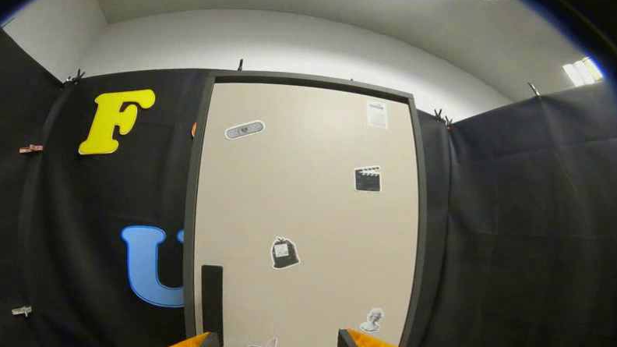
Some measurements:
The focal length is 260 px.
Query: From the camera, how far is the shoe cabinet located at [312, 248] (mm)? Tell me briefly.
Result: 345 millimetres, roughly.
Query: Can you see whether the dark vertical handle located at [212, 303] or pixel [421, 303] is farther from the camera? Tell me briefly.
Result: Pixel [421, 303], it's more distant.
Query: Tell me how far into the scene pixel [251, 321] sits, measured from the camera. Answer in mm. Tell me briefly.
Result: It's 297 millimetres away.
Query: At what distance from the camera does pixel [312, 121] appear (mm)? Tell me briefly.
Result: Around 401 millimetres.
